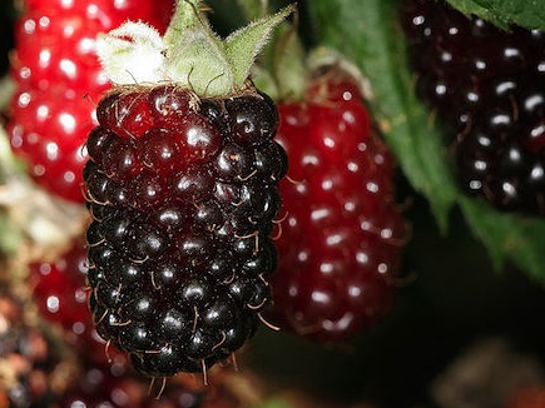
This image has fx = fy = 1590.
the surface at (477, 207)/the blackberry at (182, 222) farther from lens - The surface at (477, 207).
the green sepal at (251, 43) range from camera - 16.0 cm.
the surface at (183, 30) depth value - 15.7 cm.
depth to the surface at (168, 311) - 15.7 cm.
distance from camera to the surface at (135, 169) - 15.6 cm.
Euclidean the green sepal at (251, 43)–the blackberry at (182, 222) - 2.0 cm.
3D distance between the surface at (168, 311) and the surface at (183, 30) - 2.8 cm.
